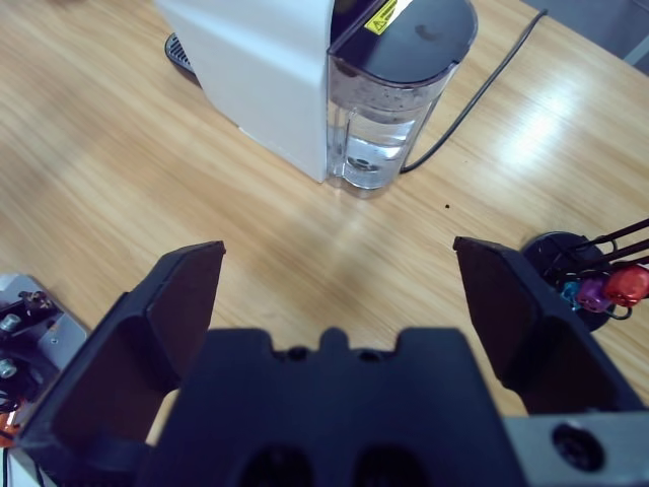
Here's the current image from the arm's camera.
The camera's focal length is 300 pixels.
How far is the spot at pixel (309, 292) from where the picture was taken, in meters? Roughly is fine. 0.32 m.
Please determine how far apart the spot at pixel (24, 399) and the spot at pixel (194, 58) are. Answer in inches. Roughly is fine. 14 in.
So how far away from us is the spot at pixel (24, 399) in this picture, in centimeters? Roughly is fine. 27 cm.
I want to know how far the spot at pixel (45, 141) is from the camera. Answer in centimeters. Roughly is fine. 35 cm.
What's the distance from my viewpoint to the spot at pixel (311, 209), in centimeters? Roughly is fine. 34 cm.
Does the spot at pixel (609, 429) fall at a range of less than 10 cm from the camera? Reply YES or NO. YES.
